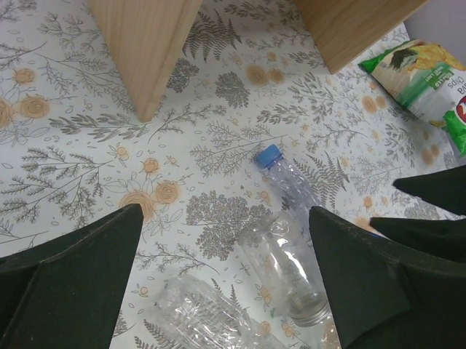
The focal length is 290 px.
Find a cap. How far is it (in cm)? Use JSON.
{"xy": [272, 154], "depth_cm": 40.2}
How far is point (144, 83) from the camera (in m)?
0.307
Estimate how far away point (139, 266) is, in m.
0.320
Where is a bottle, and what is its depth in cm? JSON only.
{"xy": [282, 259], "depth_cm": 38.6}
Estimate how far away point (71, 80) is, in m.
0.343
